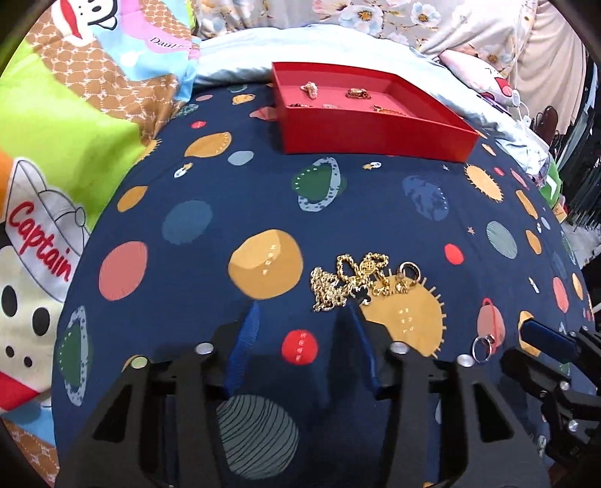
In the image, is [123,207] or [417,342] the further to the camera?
[123,207]

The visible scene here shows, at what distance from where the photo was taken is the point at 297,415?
0.302 feet

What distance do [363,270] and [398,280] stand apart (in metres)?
0.025

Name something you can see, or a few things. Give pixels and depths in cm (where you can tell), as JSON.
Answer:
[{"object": "pale blue pillow", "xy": [240, 56], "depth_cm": 35.5}, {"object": "red tray", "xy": [375, 136], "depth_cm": 20.0}, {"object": "silver stone ring", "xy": [482, 347]}, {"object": "cartoon-print quilt", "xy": [75, 124]}]

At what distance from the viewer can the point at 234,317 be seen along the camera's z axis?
0.393 ft

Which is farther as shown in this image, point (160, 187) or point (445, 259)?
point (160, 187)

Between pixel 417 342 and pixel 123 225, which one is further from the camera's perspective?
pixel 123 225

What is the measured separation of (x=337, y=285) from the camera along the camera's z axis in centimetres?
13.6

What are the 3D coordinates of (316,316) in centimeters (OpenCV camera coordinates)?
(0.9, 4.1, 12.4)

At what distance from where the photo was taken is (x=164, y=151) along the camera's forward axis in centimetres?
21.2

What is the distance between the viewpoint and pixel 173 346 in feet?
0.346

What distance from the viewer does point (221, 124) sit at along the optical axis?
24.5 centimetres

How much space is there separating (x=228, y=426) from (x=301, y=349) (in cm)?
5.9

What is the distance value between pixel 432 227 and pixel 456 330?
8.7 centimetres

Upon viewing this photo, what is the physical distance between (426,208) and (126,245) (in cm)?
24.9

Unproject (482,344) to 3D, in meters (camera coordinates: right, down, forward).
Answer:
(0.129, 0.071, 0.114)

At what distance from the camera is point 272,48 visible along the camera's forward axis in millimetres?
421

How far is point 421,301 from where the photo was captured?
13.3cm
